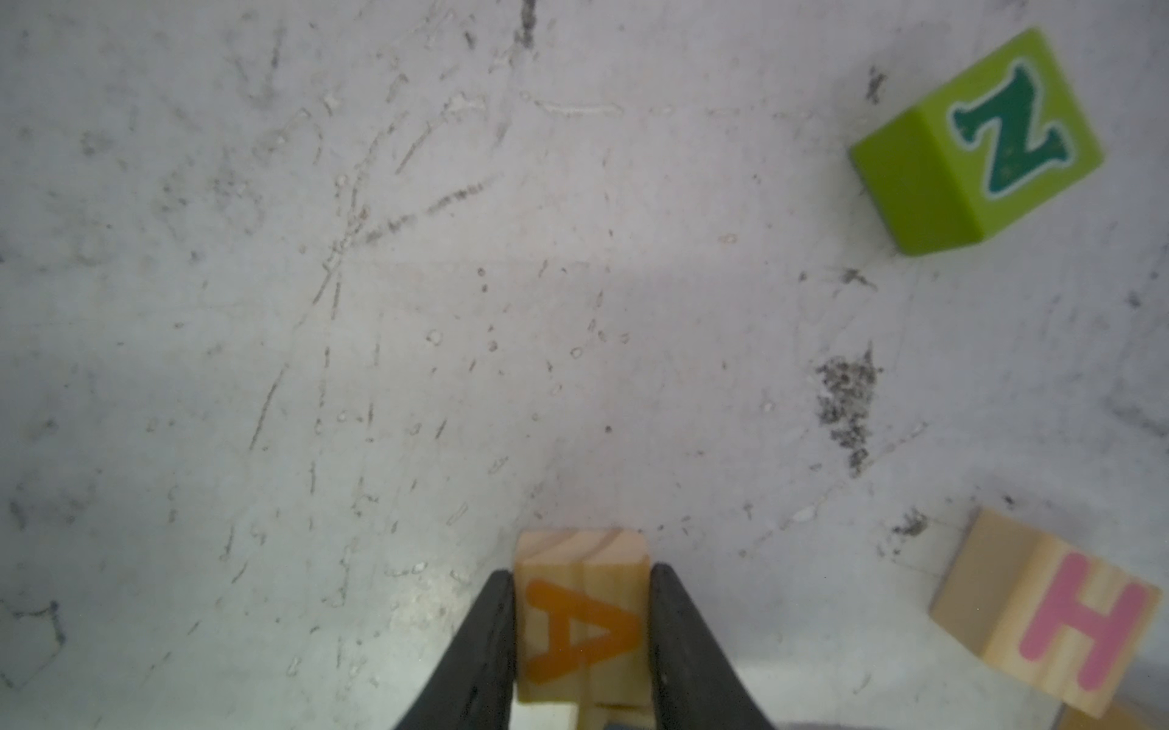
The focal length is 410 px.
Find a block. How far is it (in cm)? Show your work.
Pixel: (992, 143)
Endpoints: (937, 89), (1020, 217)
Size in the image = sqrt((1020 - 937)^2 + (217 - 89)^2) = 153 px
Physical size: about 2.9 cm
Depth = focal length * physical size / size in the image = 410 * 2.9 / 153 = 7.8 cm
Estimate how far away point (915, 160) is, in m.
0.085
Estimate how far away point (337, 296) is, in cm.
10.1
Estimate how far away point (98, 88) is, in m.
0.099
